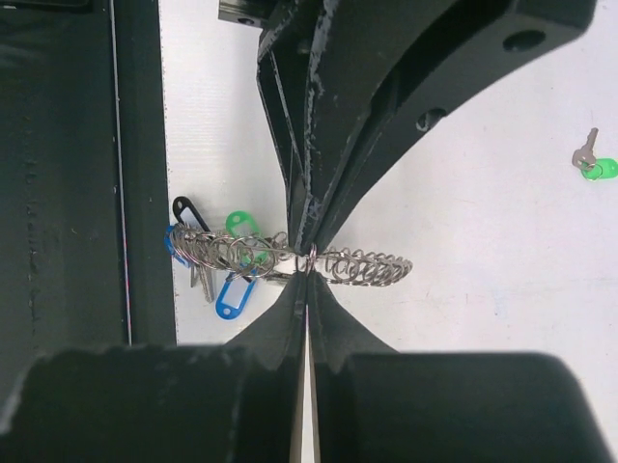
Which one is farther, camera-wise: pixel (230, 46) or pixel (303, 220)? Pixel (230, 46).
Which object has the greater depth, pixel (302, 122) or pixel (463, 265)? Pixel (463, 265).
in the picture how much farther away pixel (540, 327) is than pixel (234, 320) Roughly 68 mm.
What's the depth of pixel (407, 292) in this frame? Roughly 349 mm.
